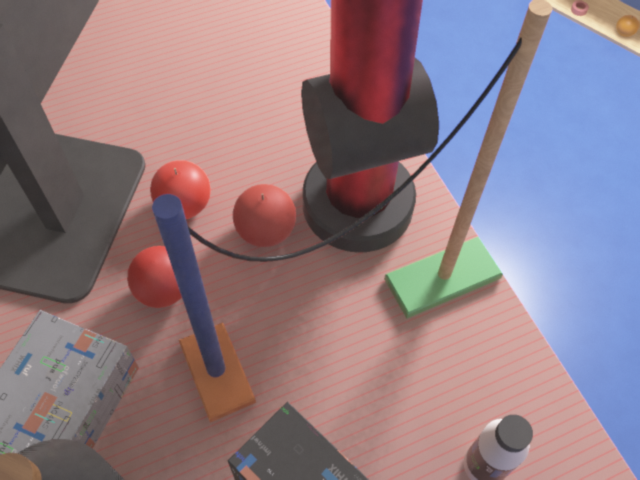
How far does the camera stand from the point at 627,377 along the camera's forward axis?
5.387ft

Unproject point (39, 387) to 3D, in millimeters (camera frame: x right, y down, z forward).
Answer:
(-271, 142, 687)

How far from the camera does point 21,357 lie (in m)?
0.702

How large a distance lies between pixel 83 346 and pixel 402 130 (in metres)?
0.381

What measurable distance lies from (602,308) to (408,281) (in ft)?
3.614

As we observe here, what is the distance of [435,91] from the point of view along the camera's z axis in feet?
6.820

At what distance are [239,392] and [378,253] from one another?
23.3 cm

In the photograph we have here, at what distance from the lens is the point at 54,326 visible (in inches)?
28.33

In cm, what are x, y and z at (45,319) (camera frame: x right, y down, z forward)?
(-27.9, 8.1, 72.3)

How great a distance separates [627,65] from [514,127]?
0.450 metres

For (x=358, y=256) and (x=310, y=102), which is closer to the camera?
(x=310, y=102)

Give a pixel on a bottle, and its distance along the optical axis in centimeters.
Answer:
(499,448), 62.5 centimeters

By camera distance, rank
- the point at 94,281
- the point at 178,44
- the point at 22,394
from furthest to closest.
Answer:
the point at 178,44 > the point at 94,281 > the point at 22,394

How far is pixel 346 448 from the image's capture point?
72.4cm

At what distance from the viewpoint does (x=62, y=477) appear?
440mm

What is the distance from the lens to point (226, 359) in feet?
2.476

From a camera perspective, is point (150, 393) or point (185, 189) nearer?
point (150, 393)

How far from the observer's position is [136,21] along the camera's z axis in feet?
3.383
